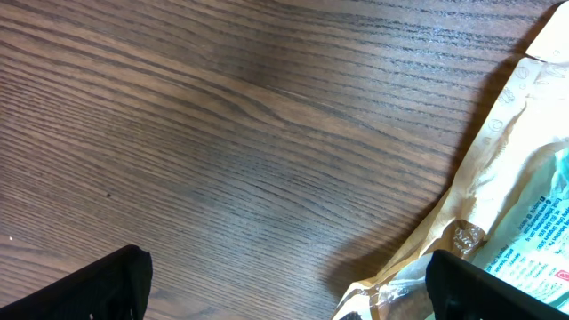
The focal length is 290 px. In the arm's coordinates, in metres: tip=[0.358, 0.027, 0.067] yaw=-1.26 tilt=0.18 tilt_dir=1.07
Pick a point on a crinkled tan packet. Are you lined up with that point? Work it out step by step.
Crinkled tan packet: at (524, 130)
Where the gripper would land: (300, 179)
Error right in the picture ~ 0.107 m
Error up in the picture ~ 0.034 m
Picture right, in the arm's axes = (cos(yaw), sin(yaw)) = (cos(-1.26), sin(-1.26)) = (0.306, -0.952)
Picture up, in the arm's axes = (-sin(yaw), cos(yaw)) = (0.952, 0.306)
Move = error right * picture right + error up * picture up = 0.107 * (0.306, -0.952) + 0.034 * (0.952, 0.306) = (0.065, -0.091) m
New position = tip + move = (0.358, 0.027) + (0.065, -0.091) = (0.423, -0.064) m
Distance to move = sqrt(0.065**2 + (-0.091)**2) = 0.112 m
Lined up (within 0.02 m)? 0.112 >= 0.02, so no
